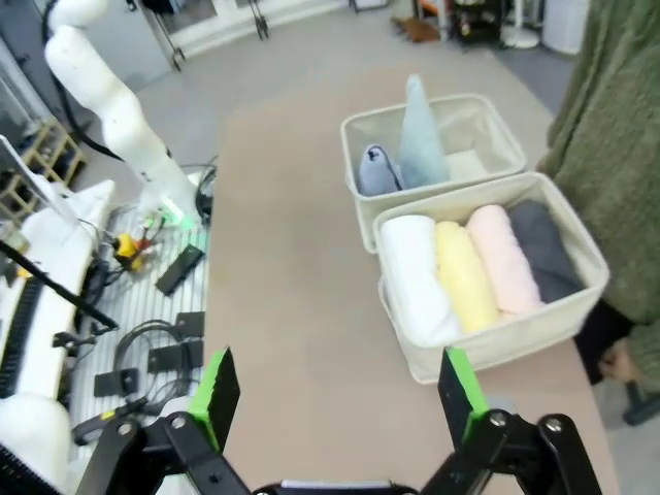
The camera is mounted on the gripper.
- How much deeper does the spot at x=200, y=30 sit in the image than the spot at x=319, y=70? Tell me briefly.
- Looks like 79 centimeters.
- Pick the farther one: the spot at x=496, y=54 or the spot at x=70, y=378. Tell me briefly.
- That's the spot at x=496, y=54.
- For this image, is the spot at x=312, y=83 less than 420 centimeters away from the camera? Yes or no?
- yes
- how far away is the spot at x=640, y=259 from the camera in this shot
Tell me briefly.
- Looks like 40 centimeters.
